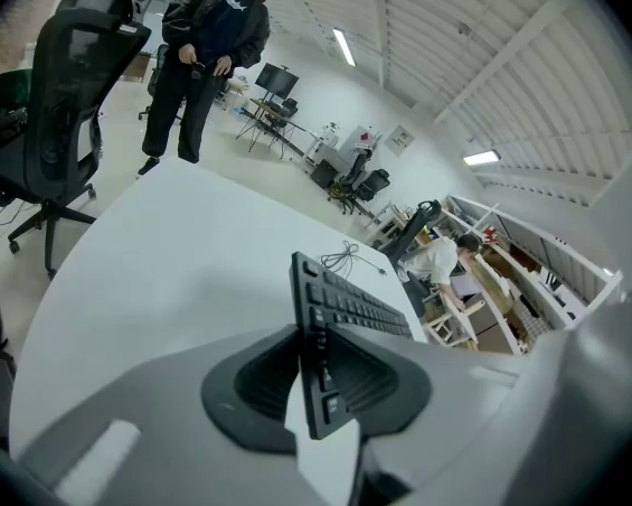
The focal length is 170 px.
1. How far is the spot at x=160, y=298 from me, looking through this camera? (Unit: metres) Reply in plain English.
It's about 0.15 m away.
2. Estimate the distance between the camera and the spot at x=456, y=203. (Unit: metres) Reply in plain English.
The camera is 3.08 m from the spot at x=456, y=203.
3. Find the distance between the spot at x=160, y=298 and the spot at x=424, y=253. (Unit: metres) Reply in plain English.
About 1.56 m, straight-line.
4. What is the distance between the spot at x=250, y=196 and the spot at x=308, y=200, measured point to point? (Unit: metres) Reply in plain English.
Roughly 2.21 m in a straight line.
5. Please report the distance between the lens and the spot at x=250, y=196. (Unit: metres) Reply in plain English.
Roughly 0.36 m from the viewpoint.
